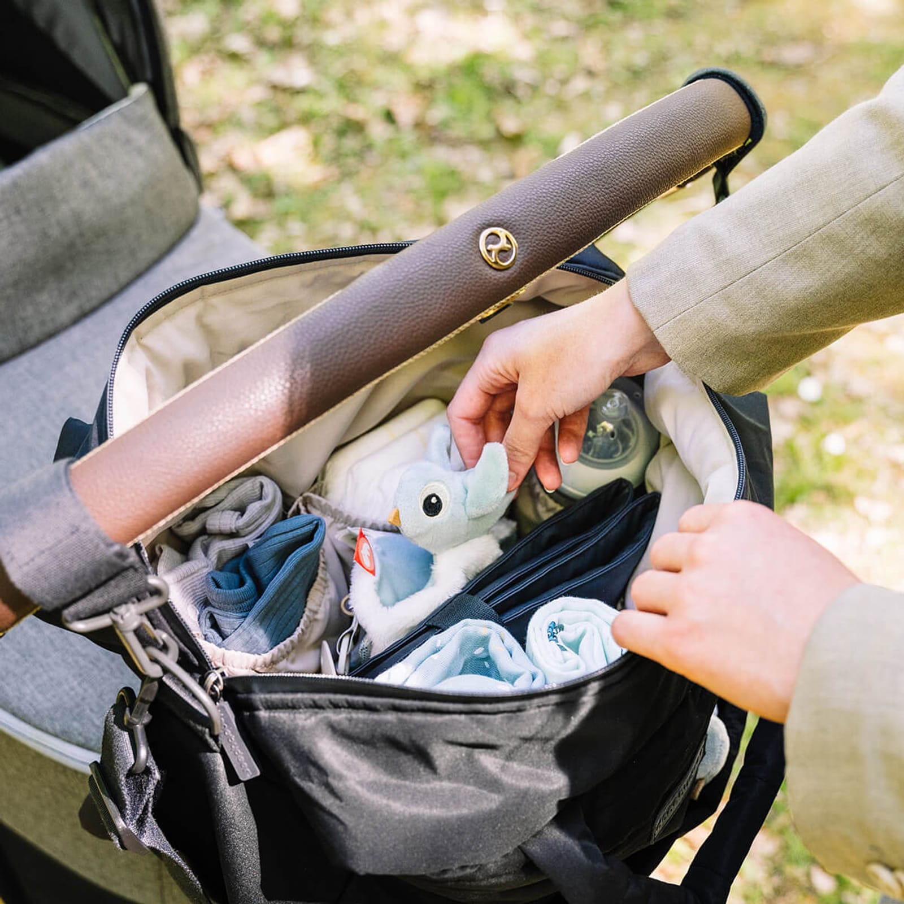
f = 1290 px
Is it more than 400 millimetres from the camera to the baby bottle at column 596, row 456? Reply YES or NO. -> YES.
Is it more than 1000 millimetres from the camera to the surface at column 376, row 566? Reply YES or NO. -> NO.
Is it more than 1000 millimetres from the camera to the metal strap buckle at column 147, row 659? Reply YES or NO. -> NO.
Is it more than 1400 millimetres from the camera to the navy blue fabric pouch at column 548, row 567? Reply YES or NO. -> NO.
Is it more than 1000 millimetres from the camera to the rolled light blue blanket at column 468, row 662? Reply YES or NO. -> NO.
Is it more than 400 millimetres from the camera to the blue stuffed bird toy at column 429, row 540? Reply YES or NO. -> YES.
